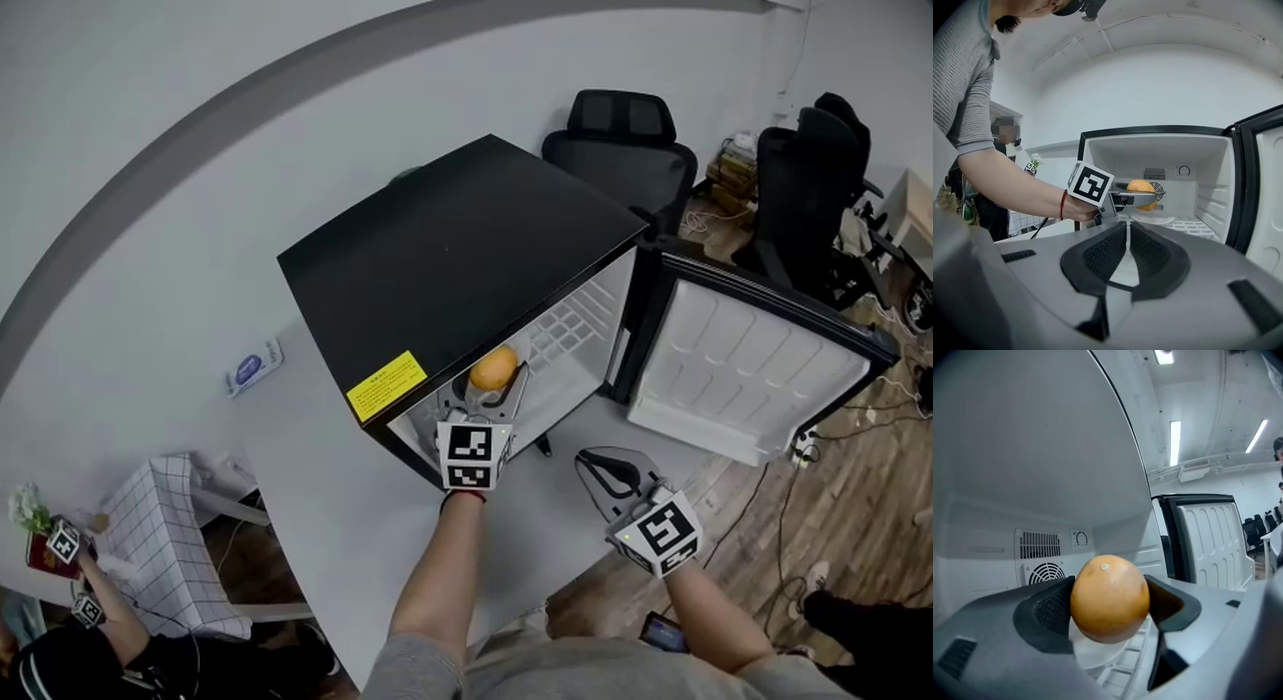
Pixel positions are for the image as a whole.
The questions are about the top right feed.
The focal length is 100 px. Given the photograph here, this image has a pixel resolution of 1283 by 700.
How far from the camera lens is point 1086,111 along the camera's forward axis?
45.35 inches

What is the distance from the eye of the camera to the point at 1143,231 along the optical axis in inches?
3.25

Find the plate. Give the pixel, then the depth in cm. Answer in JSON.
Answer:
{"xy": [1152, 219], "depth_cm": 29.0}

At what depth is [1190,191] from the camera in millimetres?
322

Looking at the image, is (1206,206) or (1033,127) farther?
(1033,127)

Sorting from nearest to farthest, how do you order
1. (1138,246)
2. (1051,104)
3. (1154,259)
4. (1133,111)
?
(1154,259) < (1138,246) < (1133,111) < (1051,104)

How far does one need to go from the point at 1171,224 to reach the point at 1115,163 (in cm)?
31.5

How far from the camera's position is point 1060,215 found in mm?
204

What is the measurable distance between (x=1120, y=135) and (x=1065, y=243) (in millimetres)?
238

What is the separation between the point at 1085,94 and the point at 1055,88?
43.66 inches

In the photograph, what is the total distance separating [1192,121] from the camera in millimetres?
654

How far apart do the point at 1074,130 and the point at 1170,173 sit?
121.1cm

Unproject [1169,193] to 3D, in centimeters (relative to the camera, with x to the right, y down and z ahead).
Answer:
(24.0, 7.7, 36.0)

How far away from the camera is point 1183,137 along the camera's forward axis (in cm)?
18.1

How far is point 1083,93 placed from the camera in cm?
122.9

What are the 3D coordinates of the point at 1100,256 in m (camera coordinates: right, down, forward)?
(-0.008, 0.063, 0.069)

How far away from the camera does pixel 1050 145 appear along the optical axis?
1.44m

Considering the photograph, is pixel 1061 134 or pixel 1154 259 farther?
pixel 1061 134
